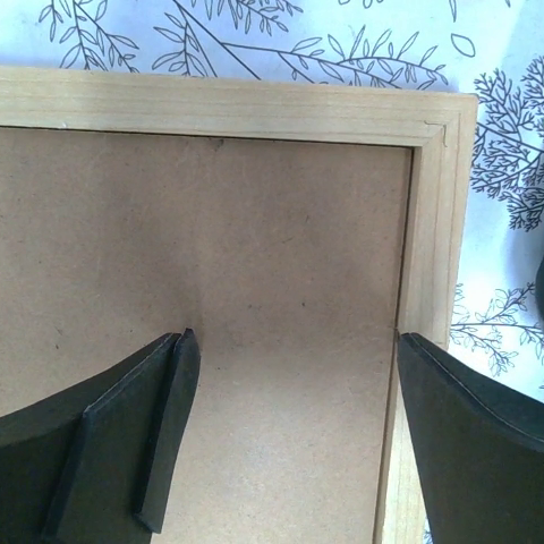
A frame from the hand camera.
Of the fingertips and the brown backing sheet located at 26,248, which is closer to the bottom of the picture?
The fingertips.
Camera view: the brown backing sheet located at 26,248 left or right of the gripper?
Left.
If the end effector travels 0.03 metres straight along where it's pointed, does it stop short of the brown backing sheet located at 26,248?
No.
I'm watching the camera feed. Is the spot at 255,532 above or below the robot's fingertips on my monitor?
Below.
